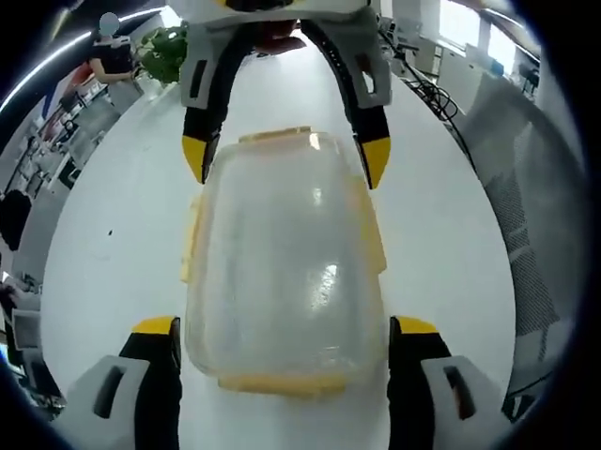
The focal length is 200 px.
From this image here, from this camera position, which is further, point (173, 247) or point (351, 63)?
point (173, 247)

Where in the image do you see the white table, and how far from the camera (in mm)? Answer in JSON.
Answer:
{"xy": [451, 234], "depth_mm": 163}

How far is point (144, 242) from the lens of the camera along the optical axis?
0.22 metres

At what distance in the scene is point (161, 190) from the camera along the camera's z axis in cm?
25.7

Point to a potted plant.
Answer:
[161, 49]

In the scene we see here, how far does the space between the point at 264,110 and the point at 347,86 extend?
259 millimetres

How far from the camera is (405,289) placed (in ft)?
0.49

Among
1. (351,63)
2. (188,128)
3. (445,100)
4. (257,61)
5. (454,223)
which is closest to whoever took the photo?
(351,63)

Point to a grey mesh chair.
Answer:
(526, 216)

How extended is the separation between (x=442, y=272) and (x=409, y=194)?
91 mm

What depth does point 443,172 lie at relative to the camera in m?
0.20

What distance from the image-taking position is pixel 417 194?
0.624ft

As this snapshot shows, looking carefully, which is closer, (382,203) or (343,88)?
(343,88)

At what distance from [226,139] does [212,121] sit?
0.19 meters

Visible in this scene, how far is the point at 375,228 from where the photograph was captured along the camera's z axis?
0.577ft

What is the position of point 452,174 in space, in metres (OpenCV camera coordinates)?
(0.203, -0.068, 0.195)

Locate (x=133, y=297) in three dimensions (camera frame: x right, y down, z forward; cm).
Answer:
(-21.5, 9.3, 18.5)

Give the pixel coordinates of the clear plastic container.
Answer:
[282, 253]

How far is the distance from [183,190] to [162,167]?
0.346 feet

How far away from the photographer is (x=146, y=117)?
47.1 centimetres

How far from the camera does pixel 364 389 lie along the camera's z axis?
113 mm
